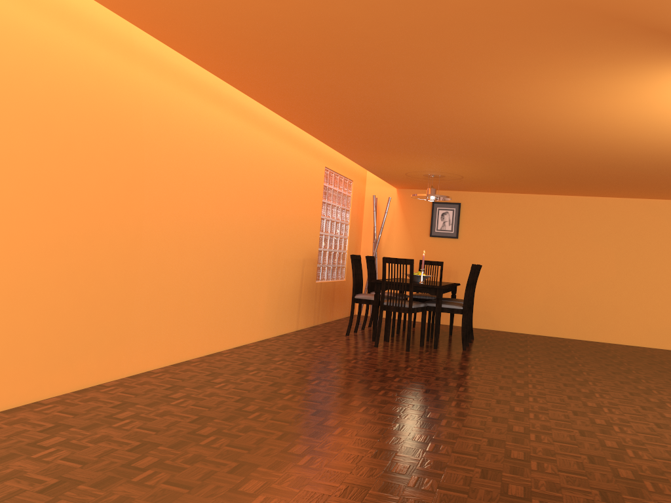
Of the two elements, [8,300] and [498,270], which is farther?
[498,270]

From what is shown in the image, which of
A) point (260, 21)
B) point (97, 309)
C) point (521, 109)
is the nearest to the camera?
point (260, 21)

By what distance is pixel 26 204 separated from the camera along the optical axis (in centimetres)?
256

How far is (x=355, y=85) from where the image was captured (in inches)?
124

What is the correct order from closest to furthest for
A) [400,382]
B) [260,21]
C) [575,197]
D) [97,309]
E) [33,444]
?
[33,444] → [260,21] → [97,309] → [400,382] → [575,197]

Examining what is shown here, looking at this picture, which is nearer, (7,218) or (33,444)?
(33,444)

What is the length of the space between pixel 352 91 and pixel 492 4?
1.31 meters

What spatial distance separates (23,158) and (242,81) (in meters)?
1.23

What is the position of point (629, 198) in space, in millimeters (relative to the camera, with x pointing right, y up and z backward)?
(3437, 625, -6796)

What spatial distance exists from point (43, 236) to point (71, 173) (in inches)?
13.3

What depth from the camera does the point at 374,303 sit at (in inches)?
215

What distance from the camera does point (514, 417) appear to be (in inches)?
122

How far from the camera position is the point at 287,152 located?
5231 mm

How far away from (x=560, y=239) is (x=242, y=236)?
4260mm

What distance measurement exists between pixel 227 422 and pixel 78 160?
57.1 inches

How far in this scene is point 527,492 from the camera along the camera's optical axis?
207 centimetres

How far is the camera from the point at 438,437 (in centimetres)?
263

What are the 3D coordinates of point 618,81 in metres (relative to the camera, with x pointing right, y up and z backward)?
(1.34, 0.80, -2.75)

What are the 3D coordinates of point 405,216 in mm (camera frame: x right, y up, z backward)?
(915, 460, -7622)

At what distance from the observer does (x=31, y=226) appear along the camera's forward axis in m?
2.60

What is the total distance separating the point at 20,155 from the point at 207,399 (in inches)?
56.8

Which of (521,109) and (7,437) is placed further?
(521,109)

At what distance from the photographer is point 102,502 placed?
5.70 feet
